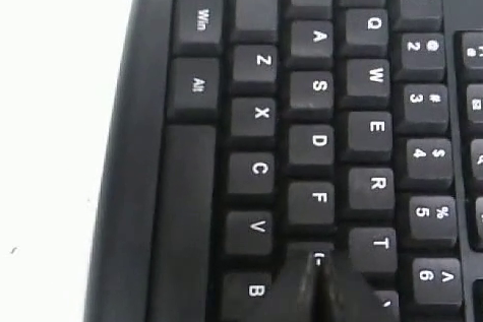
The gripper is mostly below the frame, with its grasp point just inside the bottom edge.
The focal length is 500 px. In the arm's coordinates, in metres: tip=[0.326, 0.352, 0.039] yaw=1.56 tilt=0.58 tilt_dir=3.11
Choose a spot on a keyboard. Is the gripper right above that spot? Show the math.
Keyboard: pixel (320, 101)
Going straight down, the gripper lands at: (313, 307)
Offset right in the image ~ 0.001 m
Offset up in the image ~ 0.066 m
Image right, in the arm's axes = (cos(yaw), sin(yaw)) = (cos(1.56), sin(1.56)) = (0.011, 1.000)
Image up, in the arm's axes = (-sin(yaw), cos(yaw)) = (-1.000, 0.011)
Move = offset right * image right + offset up * image up = 0.001 * (0.011, 1.000) + 0.066 * (-1.000, 0.011) = (-0.066, 0.002) m
New position = tip + move = (0.326, 0.352) + (-0.066, 0.002) = (0.260, 0.354) m
Length of the move = sqrt((-0.066)**2 + 0.002**2) = 0.066 m
Lined up (within 0.02 m)? 0.066 >= 0.02, so no
